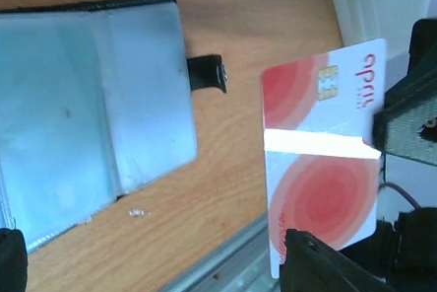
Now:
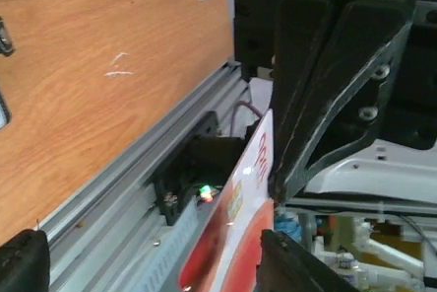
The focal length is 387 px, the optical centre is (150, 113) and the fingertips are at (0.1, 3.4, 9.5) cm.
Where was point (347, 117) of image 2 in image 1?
out of view
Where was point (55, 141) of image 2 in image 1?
[221, 184]
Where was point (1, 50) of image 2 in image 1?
[216, 86]
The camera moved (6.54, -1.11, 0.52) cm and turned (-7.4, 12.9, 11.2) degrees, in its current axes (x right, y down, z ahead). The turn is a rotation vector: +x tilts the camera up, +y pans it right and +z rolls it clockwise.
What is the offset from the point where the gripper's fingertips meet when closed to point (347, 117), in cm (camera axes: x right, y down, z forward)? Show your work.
Same point in image 1: out of view, so can't triangulate
Estimated depth ≈ 16.1 cm
Right of the camera = (x - centre x) * depth / focal length = (347 - 150) * 16.1 / 387 = 8.2 cm
Down from the camera = (y - centre y) * depth / focal length = (117 - 113) * 16.1 / 387 = 0.2 cm
Offset = (right, down, depth) - fingertips = (8.2, 0.2, 16.1) - (0.1, 3.4, 9.5) = (8.1, -3.2, 6.6) cm
Between the fingers? no
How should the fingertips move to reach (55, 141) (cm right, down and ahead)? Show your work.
Same point in image 1: (221, 184)
Lens distortion: small
With the camera's turn undone = (221, 184) rotated by (7.4, -12.9, -11.2) degrees = (140, 126)
Parallax in x = 140 - 55 = 85 px
Pixels from centre = 140 - 150 = -10 px
Depth = (focal length * move right - pixels from centre * move ahead) / parallax = (387 * 6.54 - (-10) * 0.52) / 85 = (2530.98 - (-5.2)) / 85 = 2536.18 / 85 = 29.8 cm
Right of the camera = (x - centre x) * depth / focal length = (55 - 150) * 29.8 / 387 = -7.3 cm
Down from the camera = (y - centre y) * depth / focal length = (141 - 113) * 29.8 / 387 = 2.2 cm
Offset = (right, down, depth) - fingertips = (-7.3, 2.2, 29.8) - (0.1, 3.4, 9.5) = (-7.4, -1.2, 20.3) cm
Between the fingers? no
